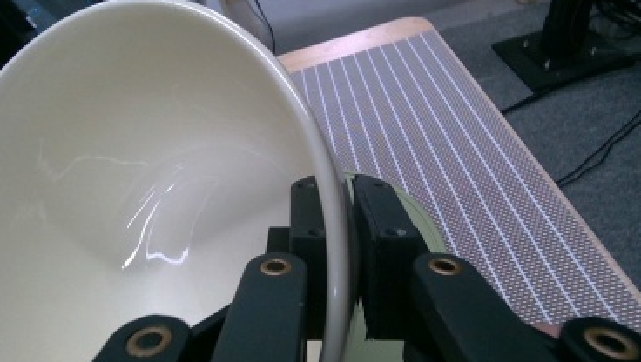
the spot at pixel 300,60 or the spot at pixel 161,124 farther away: The spot at pixel 300,60
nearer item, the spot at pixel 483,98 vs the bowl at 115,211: The bowl at 115,211
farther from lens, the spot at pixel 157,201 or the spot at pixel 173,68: The spot at pixel 157,201
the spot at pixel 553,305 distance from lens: 17.9 cm
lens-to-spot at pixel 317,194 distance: 9.4 cm
